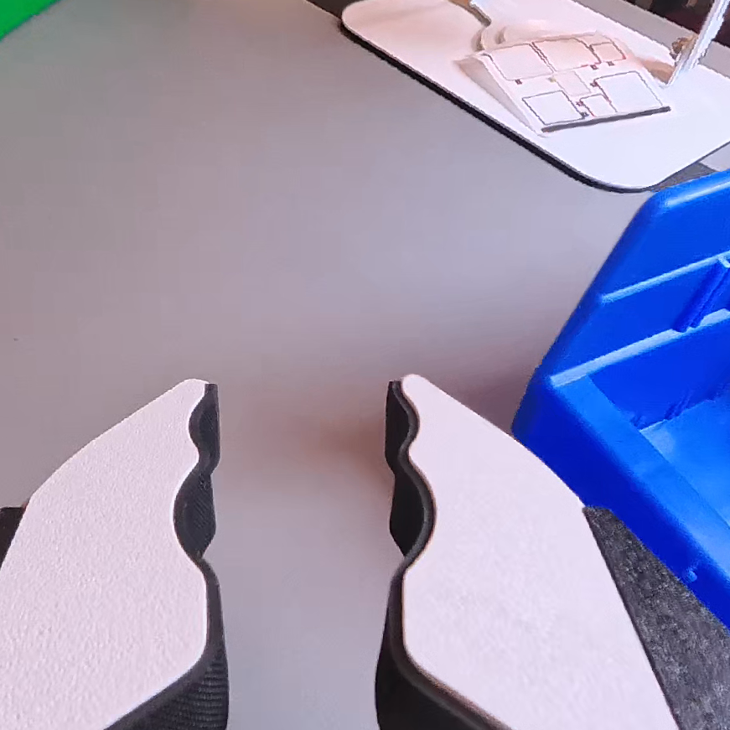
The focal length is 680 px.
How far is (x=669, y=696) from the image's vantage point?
0.069 meters

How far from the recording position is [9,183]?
0.301 metres

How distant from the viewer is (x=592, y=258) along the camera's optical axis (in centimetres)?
32.6

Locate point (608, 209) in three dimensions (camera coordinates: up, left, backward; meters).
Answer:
(0.073, -0.117, -0.355)

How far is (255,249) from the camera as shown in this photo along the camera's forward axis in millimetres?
296

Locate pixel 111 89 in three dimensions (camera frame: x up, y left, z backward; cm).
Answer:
(14.4, 13.7, -36.5)

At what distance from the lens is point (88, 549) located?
0.081 metres

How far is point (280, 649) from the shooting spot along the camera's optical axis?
0.601 ft

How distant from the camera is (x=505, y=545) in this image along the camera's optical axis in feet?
0.286

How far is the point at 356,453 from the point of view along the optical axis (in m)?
0.233

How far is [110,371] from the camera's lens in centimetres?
24.0

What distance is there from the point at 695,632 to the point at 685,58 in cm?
42.4

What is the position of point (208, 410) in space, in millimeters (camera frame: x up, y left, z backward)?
(-9, 29, -119)
